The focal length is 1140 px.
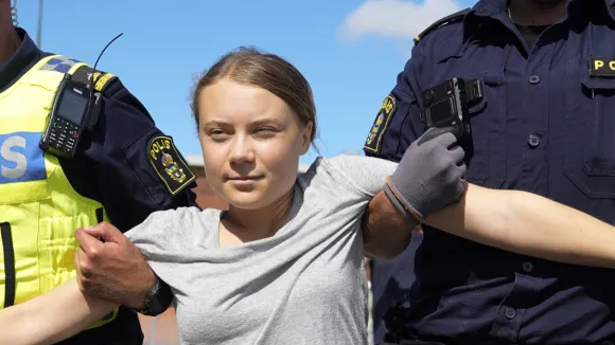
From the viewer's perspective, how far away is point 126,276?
108 inches

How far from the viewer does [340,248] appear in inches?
108

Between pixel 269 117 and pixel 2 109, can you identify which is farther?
pixel 2 109

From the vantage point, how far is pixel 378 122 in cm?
321

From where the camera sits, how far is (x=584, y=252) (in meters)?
2.66

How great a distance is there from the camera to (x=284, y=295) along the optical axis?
262 centimetres

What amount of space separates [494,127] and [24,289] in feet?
4.51

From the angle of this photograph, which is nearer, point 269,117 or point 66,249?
point 269,117

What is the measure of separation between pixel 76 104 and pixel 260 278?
0.94 metres

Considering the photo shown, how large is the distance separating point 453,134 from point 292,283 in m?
0.53

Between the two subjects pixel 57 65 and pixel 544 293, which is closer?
pixel 544 293

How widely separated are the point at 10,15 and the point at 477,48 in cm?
147

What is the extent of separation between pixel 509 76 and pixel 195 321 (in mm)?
1024

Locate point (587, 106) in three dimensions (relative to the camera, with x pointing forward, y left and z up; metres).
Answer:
(2.86, -0.69, 0.16)

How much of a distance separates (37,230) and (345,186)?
3.15 ft

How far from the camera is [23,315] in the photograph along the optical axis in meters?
2.96

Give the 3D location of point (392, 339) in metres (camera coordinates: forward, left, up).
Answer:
(3.14, -0.23, -0.46)

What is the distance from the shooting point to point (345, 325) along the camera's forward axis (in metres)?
2.67

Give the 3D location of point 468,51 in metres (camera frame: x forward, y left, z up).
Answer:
(3.10, -0.43, 0.33)

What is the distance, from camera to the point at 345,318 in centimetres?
268

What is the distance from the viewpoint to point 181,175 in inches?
131
